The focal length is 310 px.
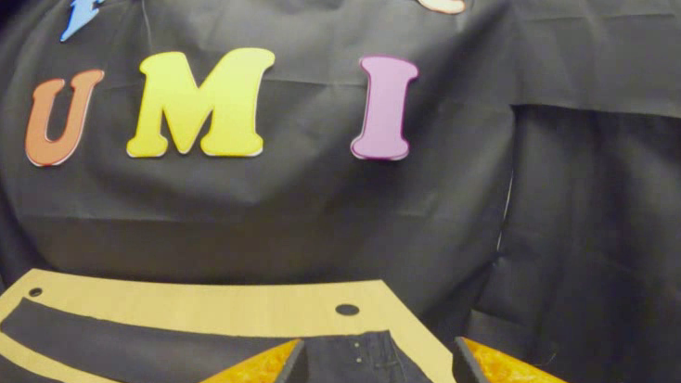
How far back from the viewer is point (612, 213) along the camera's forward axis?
22.07 inches

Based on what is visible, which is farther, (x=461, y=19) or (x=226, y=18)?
(x=461, y=19)

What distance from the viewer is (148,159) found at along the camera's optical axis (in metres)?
0.623

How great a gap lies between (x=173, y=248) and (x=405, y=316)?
610 millimetres

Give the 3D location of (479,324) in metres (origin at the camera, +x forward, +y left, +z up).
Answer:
(0.886, -0.489, -0.534)

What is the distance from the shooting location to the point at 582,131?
0.646 m

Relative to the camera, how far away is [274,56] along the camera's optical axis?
65.5 centimetres

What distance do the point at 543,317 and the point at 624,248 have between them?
377 mm

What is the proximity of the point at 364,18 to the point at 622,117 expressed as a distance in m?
0.780

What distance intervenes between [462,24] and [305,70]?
0.536m

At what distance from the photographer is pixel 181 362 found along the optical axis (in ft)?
1.310

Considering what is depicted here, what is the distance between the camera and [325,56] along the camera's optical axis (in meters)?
0.684

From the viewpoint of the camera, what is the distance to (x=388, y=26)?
2.328ft

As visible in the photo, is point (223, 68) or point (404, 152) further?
point (404, 152)

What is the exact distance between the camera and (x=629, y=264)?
1.623 ft

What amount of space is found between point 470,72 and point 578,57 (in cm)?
37.2

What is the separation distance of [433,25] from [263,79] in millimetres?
523

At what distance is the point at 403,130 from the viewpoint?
2.468 feet

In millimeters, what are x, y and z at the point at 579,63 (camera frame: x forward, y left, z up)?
(613, -696, 483)

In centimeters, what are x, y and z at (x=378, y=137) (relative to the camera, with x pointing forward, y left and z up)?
(73.3, -9.1, 15.4)

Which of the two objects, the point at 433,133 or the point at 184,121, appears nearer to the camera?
the point at 184,121
